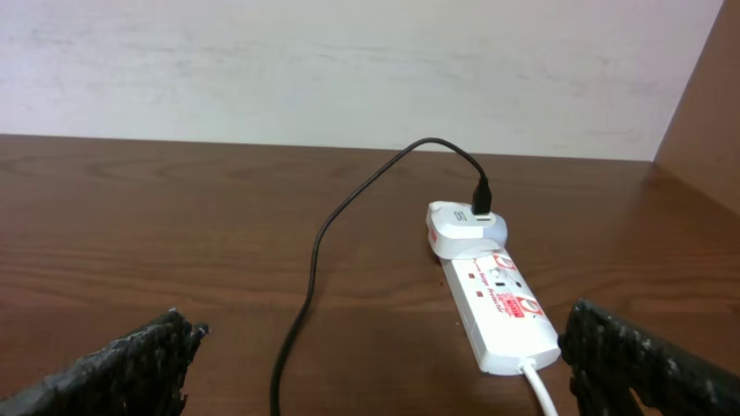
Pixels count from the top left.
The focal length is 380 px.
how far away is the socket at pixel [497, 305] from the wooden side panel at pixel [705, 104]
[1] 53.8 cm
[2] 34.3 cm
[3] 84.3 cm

1

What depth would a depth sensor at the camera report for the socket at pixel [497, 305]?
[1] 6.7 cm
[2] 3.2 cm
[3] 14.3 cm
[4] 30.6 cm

4

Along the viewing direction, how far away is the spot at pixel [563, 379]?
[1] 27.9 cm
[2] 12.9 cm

1

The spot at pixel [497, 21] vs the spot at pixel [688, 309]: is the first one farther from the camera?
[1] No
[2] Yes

2

